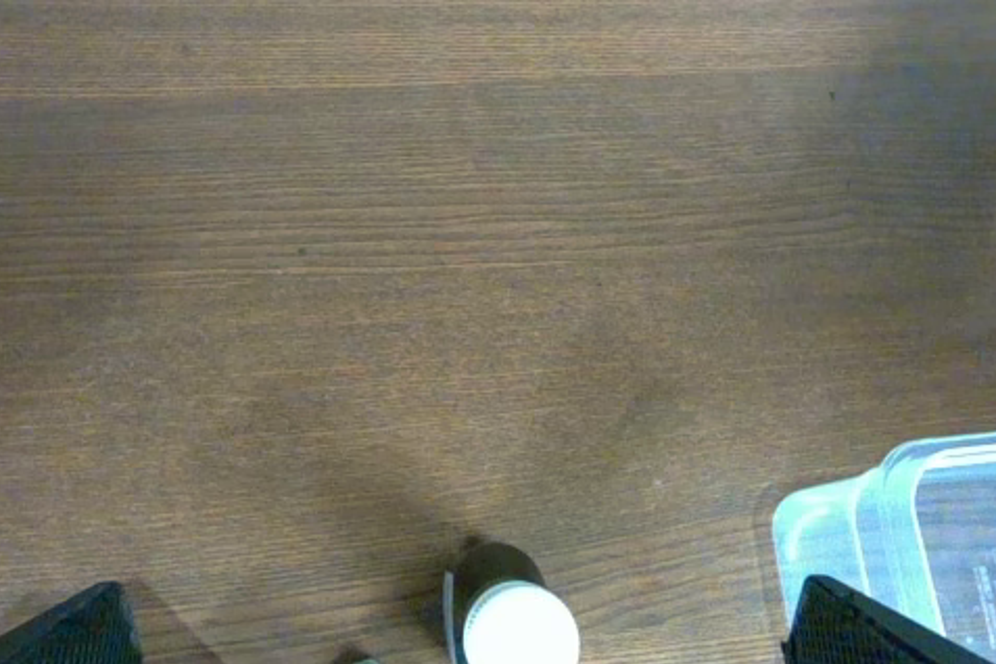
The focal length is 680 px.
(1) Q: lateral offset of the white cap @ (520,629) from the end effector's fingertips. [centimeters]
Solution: 1.5 cm right.
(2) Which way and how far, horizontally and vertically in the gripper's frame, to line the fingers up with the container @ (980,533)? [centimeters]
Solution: 23.6 cm right; 12.8 cm down.
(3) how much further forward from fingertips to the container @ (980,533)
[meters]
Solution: 0.176 m.
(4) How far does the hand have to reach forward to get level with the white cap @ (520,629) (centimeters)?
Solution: 6.2 cm.
